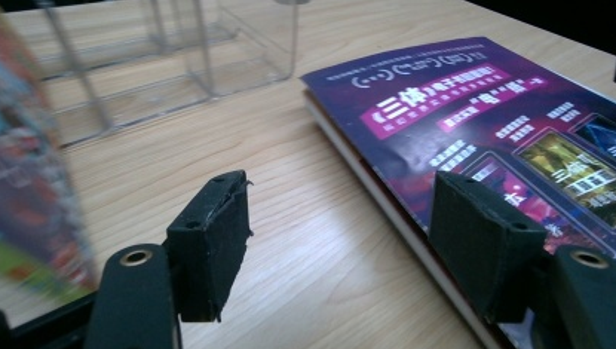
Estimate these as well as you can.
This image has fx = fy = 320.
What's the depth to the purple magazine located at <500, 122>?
About 192 mm

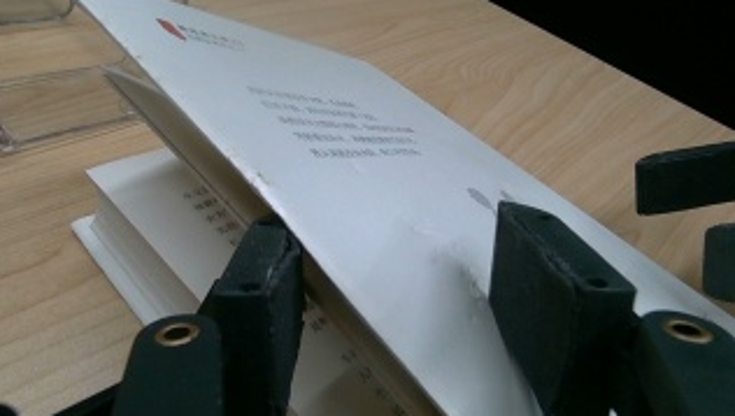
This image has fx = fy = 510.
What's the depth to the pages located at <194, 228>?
About 141 mm

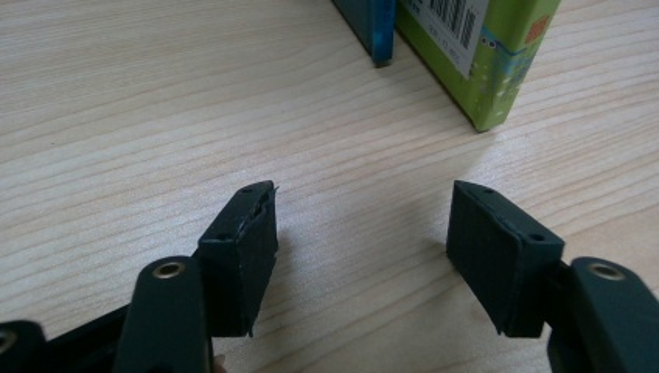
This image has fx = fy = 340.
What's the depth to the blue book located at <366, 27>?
About 143 mm

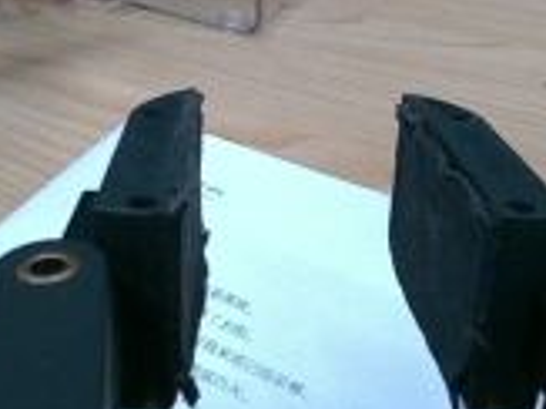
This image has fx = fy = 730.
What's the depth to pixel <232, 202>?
About 192 mm

